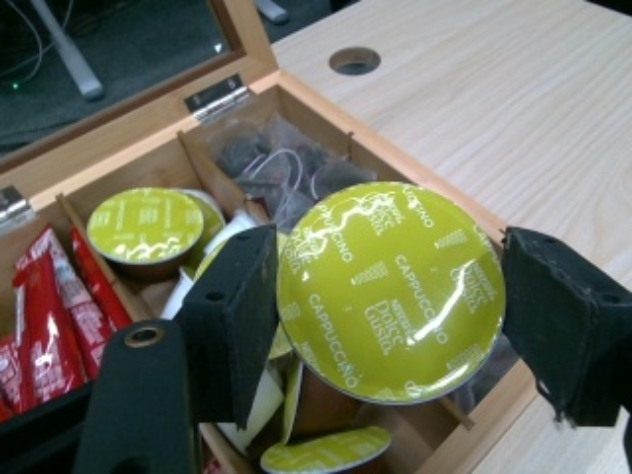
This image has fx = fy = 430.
[request] Which lies at the greater depth: the spot at (474, 139) or the spot at (403, 392)?
[reply] spot at (474, 139)
[request] which is deeper the spot at (571, 113) or the spot at (599, 265)
[reply] spot at (571, 113)
[request] the camera and the spot at (40, 160) more than 0.1 metres apart?
[reply] yep
[request] Is the separation between the spot at (309, 97) and the camera under 0.5 metres?
[reply] yep
[request] At what distance from the camera does the spot at (46, 52) appear, in m? Round it.
[reply] 1.82
[request] Distance from the spot at (403, 392) to the spot at (599, 265), in m? Round it.
[reply] 0.24
